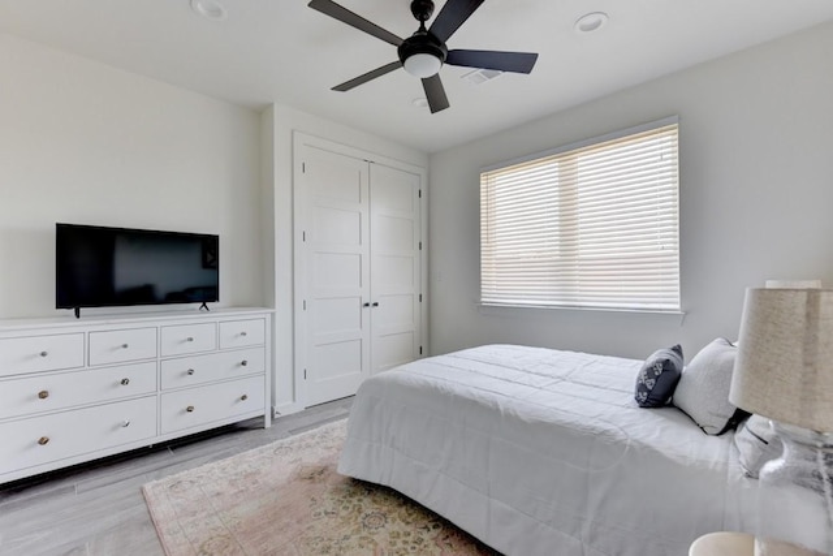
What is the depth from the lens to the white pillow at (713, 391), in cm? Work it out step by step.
Edge pixels: (715, 338), (714, 435)
True size parallel to the image plane ≈ 36.2 cm
Apparent size = √((715 − 714)² + (435 − 338)²) = 97 px
Focal length ≈ 380 px
Distance = focal length × true size / apparent size = 380 × 36.2 / 97 = 141.8 cm
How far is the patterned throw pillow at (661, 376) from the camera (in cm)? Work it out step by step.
Edge pixels: (673, 345), (649, 408)
True size parallel to the image plane ≈ 28.0 cm
Apparent size = √((673 − 649)² + (408 − 345)²) = 67 px
Distance = focal length × true size / apparent size = 380 × 28.0 / 67 = 158.8 cm
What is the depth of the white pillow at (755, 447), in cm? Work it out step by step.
Edge pixels: (740, 465), (775, 430)
True size parallel to the image plane ≈ 14.5 cm
Apparent size = √((775 − 740)² + (465 − 430)²) = 49 px
Distance = focal length × true size / apparent size = 380 × 14.5 / 49 = 112.4 cm
